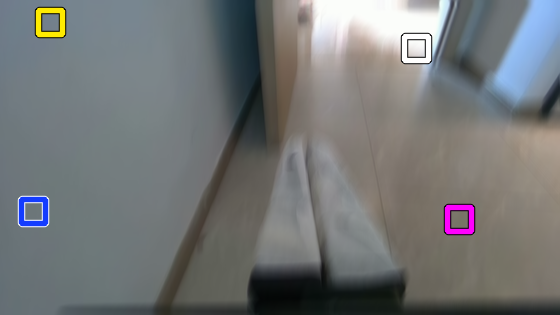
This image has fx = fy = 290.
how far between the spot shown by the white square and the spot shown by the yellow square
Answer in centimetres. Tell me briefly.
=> approx 232.1 cm
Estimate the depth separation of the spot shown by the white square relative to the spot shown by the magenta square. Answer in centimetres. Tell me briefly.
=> Close to 120.8 cm.
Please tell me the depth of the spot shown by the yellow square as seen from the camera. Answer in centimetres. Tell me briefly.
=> Approximately 37.3 cm.
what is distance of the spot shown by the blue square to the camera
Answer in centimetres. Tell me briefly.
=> Its depth is about 36.9 cm.
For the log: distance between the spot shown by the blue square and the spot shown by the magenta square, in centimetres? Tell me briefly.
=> I'd say 107.8 cm.
